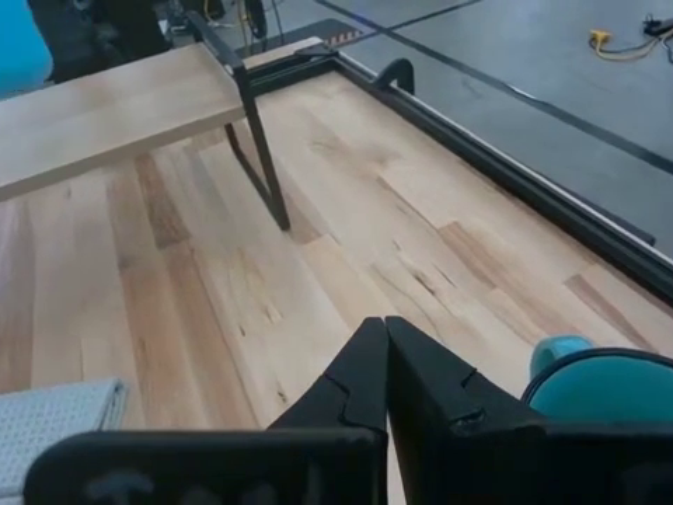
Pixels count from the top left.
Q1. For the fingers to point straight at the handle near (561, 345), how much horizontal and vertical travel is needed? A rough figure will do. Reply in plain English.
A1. Needs 119 mm to the right and 85 mm down to point at the handle near (561, 345).

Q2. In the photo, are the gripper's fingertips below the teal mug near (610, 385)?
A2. No.

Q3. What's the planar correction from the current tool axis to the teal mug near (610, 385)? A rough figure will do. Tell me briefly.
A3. Move 131 mm to the right and 90 mm down.

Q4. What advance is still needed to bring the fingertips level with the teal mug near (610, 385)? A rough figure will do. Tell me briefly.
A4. About 100 mm along the axis.

